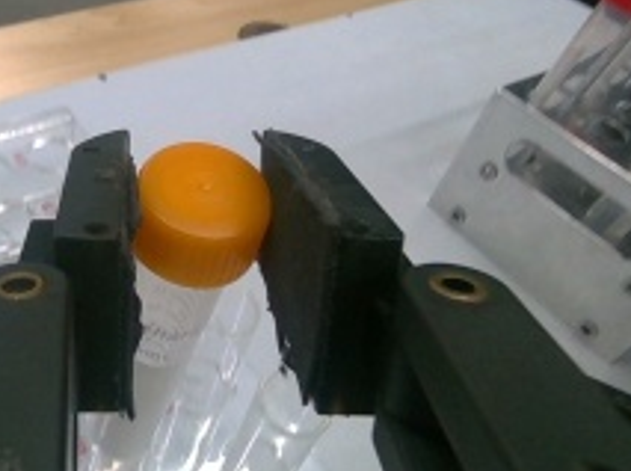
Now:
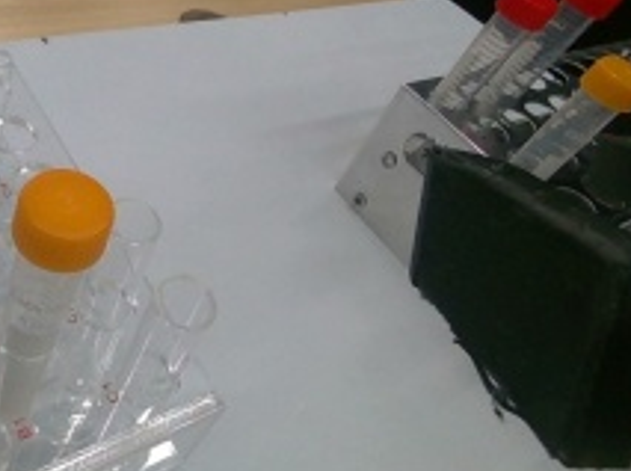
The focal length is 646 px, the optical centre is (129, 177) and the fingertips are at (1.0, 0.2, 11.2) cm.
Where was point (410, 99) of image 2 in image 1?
[507, 104]
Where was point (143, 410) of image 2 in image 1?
out of view
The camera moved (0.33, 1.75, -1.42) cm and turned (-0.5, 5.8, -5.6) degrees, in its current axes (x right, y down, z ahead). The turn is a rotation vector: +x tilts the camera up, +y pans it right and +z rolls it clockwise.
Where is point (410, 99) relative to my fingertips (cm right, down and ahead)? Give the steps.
In image 1: (507, 104)
Lens distortion: small
Corrected for the turn = (507, 104) rotated by (0.5, -5.8, 5.6) degrees = (429, 134)
Shift in y = 134 − 99 = 35 px
Pixels from centre = 134 − 177 = -43 px
Depth = (focal length × move down − pixels from centre × move ahead) ÷ shift = (646 × 1.75 − (-43) × (-1.42)) ÷ 35 = (1130.5 − 61.06) ÷ 35 = 1069.44 ÷ 35 = 30.6 cm
Right of the camera = (x − centre x) × depth ÷ focal length = (410 − 129) × 30.6 ÷ 646 = 13.3 cm
Down from the camera = (y − centre y) × depth ÷ focal length = (99 − 177) × 30.6 ÷ 646 = -3.7 cm
From the fingertips = (right, down, depth) − fingertips = (13.3, -3.7, 30.6) − (1.0, 0.2, 11.2) = (12.3, -3.9, 19.4) cm
Between the fingers? no
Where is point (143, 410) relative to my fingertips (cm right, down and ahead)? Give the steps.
In image 1: out of view, so can't triangulate
Estimated depth ≈ 16.3 cm
Right of the camera = (x − centre x) × depth ÷ focal length = (143 − 129) × 16.3 ÷ 646 = 0.4 cm
Down from the camera = (y − centre y) × depth ÷ focal length = (410 − 177) × 16.3 ÷ 646 = 5.9 cm
From the fingertips = (right, down, depth) − fingertips = (0.4, 5.9, 16.3) − (1.0, 0.2, 11.2) = (-0.6, 5.7, 5.1) cm
Between the fingers? no
